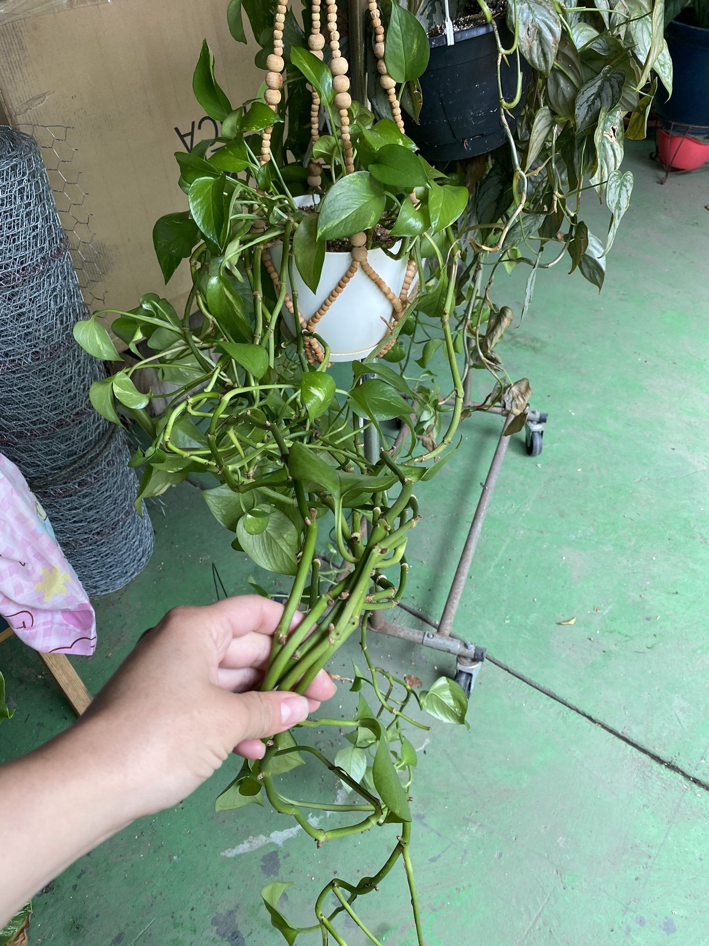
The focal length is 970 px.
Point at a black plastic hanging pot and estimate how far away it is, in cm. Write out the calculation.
Position in the image: (465, 95)
Opposite edges: (438, 160), (503, 23)
Apparent size = sqrt((503 - 438)^2 + (160 - 23)^2) = 152 px
Real size: about 16.7 cm
Depth = focal length * real size / apparent size = 970 * 16.7 / 152 = 106.6 cm
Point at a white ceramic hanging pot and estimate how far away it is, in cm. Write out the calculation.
Position in the image: (351, 305)
Opposite edges: (296, 197), (375, 346)
Apparent size = sqrt((375 - 296)^2 + (346 - 197)^2) = 169 px
Real size: about 18.2 cm
Depth = focal length * real size / apparent size = 970 * 18.2 / 169 = 104.5 cm
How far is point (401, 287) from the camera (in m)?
1.050
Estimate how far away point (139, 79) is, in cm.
144.1
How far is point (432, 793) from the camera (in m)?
1.260
